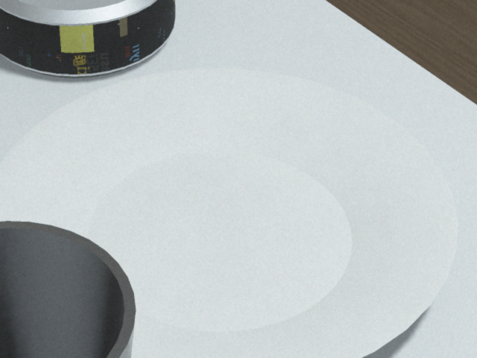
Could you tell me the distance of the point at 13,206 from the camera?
56.8cm

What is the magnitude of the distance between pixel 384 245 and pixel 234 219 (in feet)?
0.194

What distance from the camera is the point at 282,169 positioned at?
1.979ft

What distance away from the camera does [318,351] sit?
516 millimetres

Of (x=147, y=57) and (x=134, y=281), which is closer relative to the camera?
(x=134, y=281)

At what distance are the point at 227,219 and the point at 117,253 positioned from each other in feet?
0.149

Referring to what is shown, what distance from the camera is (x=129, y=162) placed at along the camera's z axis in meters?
0.602

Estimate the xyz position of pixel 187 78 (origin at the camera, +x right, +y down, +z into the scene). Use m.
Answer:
(-0.021, -0.041, 0.627)

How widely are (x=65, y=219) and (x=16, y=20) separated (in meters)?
0.107

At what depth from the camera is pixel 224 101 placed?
62.2cm

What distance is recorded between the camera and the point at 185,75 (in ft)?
2.060

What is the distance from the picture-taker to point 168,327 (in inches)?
21.07

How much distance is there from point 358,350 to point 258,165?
11.6 centimetres

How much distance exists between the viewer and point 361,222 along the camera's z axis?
57.8cm

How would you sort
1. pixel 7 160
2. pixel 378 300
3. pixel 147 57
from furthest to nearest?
1. pixel 147 57
2. pixel 7 160
3. pixel 378 300

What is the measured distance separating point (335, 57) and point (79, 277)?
0.270 meters

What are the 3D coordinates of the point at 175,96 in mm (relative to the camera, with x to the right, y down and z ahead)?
(-26, -34, 622)

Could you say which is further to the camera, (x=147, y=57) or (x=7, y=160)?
(x=147, y=57)

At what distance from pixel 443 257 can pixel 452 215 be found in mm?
23

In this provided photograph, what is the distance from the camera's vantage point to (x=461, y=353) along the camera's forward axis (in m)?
0.535

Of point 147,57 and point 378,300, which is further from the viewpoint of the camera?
point 147,57

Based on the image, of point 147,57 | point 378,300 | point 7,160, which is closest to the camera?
point 378,300

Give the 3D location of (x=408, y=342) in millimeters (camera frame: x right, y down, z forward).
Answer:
(60, 58, 539)
